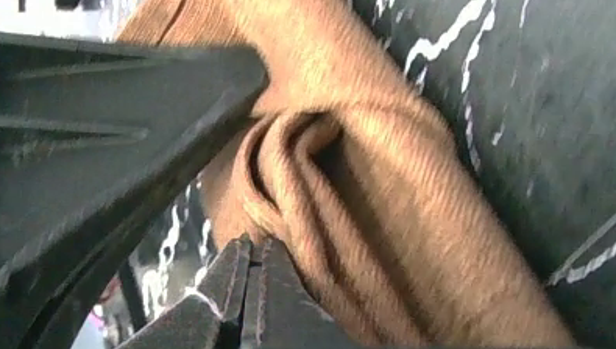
1. Which is the more faraway one, point [201, 3] or point [300, 10]?
(1) point [201, 3]
(2) point [300, 10]
(1)
2. Which is the more faraway one, point [555, 22] or point [162, 289]?
(1) point [162, 289]
(2) point [555, 22]
(1)
3. Which is the more faraway one, point [109, 80] or point [414, 36]?
(1) point [109, 80]
(2) point [414, 36]
(1)
4. Where along the depth axis is point [156, 173], counting from the camera?
(1) 34.2 centimeters
(2) 23.0 centimeters
(3) 15.5 centimeters
(3)
5. How far is point [555, 22] from point [109, 80]?
(1) 18.8 centimeters
(2) 10.3 centimeters
(2)
6. how far away is point [300, 10] from point [162, 289]
(1) 80.4 centimeters
(2) 41.2 centimeters
(3) 157.0 centimeters
(4) 21.1 centimeters
(4)
